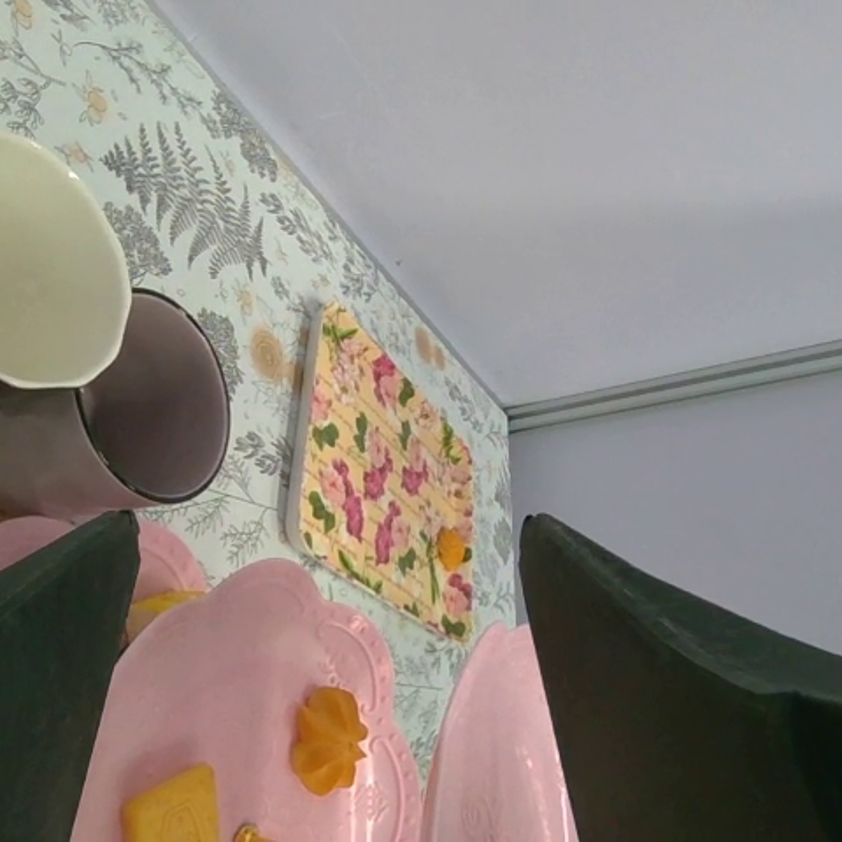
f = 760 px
If you had to nudge the yellow biscuit into the gripper's reach, which direction, right or left, in the camera frame would you nudge it?
Answer:
Right.
Project the centers of the yellow biscuit and the orange sweet onto the image's horizontal axis. Which end of the resulting interval, right or left, comes from the orange sweet?
Answer:
Right.
